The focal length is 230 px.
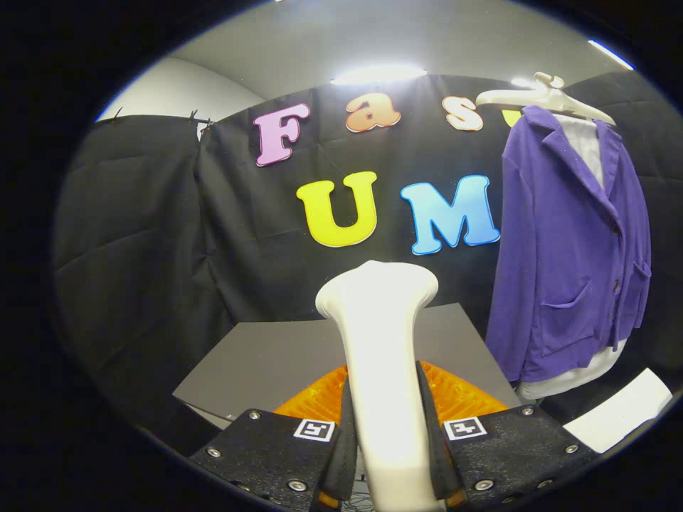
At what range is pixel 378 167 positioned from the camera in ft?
2.758

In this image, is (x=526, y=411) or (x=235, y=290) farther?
(x=235, y=290)

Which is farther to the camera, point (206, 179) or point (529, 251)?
point (206, 179)

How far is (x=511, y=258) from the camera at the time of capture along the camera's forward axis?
314 millimetres

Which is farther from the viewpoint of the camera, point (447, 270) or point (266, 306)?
point (266, 306)

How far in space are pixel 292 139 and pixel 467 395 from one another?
1.021 metres

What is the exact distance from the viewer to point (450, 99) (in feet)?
2.348

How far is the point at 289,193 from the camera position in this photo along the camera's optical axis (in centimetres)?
86.9

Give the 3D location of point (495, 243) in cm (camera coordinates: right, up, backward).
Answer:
(57.2, 6.1, -73.7)

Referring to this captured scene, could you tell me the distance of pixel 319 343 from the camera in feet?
1.276

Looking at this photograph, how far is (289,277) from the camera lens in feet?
2.939

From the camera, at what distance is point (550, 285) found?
0.260 m

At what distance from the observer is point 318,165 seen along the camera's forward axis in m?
0.861

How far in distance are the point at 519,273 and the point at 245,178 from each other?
3.171 feet

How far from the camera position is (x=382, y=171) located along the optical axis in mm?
841

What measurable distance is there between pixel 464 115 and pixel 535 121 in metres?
0.681

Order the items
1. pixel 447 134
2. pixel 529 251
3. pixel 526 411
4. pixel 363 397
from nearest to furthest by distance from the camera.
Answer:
pixel 526 411 < pixel 363 397 < pixel 529 251 < pixel 447 134

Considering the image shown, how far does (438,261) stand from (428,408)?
2.631 ft

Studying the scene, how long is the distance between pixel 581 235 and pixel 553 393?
0.441 meters

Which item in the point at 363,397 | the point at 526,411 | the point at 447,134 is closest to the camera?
the point at 526,411

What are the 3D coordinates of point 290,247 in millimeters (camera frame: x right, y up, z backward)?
(-199, 37, -890)

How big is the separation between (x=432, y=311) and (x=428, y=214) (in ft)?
1.696

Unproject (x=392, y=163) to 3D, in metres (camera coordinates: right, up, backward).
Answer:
(0.181, 0.417, -0.826)
